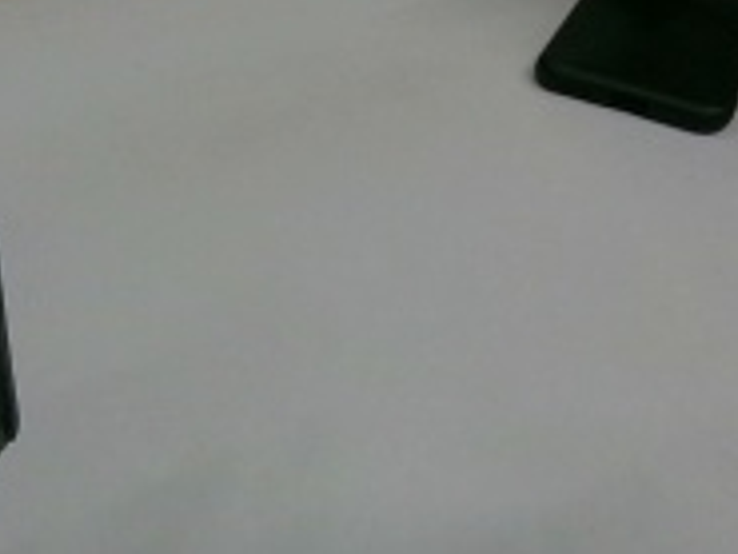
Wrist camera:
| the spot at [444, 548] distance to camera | 19 cm |
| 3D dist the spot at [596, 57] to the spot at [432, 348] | 16 cm |
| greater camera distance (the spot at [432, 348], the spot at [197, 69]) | the spot at [197, 69] |
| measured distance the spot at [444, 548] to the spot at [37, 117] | 21 cm |
